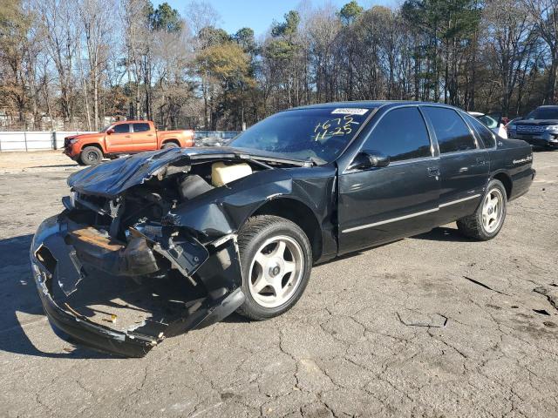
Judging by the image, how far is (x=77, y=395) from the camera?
7.77 ft

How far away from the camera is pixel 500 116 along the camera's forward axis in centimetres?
1176

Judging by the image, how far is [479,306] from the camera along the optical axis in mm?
3469

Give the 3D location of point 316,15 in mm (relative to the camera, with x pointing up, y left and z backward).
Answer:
(27352, -5225, -63125)

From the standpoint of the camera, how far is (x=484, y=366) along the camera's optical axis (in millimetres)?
2619

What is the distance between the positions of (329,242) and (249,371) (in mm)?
1276

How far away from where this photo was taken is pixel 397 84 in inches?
2402

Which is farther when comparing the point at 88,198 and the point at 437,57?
the point at 437,57

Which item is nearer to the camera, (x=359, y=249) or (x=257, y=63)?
(x=359, y=249)

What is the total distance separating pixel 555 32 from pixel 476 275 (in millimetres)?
49079

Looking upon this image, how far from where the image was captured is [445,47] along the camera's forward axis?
5259 cm

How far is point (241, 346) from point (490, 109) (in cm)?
6081

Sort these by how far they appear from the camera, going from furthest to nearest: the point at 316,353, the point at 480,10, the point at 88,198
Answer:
1. the point at 480,10
2. the point at 88,198
3. the point at 316,353

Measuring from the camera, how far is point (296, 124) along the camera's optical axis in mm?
4273

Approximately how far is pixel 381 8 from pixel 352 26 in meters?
4.25

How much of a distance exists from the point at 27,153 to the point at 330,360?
105 ft

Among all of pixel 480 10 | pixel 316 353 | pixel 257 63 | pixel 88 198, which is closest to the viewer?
pixel 316 353

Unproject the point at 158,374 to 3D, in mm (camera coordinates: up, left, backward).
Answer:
(-946, 691, -2562)

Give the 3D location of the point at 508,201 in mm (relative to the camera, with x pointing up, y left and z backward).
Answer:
(94, -2919, -5688)

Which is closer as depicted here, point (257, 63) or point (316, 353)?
point (316, 353)

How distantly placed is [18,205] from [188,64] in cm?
5268

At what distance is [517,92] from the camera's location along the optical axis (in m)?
54.8

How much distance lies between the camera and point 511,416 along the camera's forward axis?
2176mm
